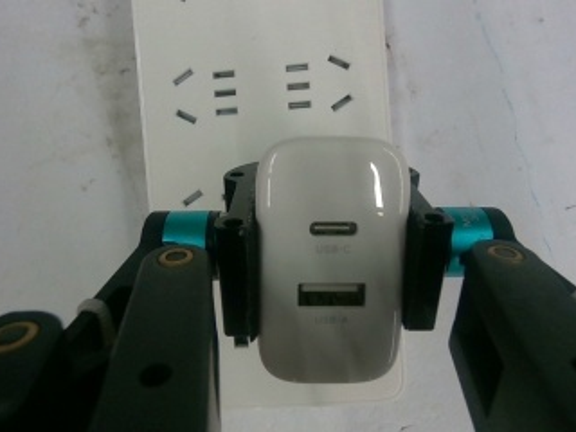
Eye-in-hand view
[request] Q: distance between the surface at (492, 290) and the surface at (533, 197) in m? Number only.
[reply] 0.111
[request] Depth estimate for the surface at (567, 303), please. I need it in m. Number only.
[reply] 0.064
[request] Need depth of the strip at (265, 72) from the camera. I need it in m. Number only.
[reply] 0.130
[request] What distance separates the strip at (265, 72) from the white USB charger at (332, 258) in m? Number only.
[reply] 0.071
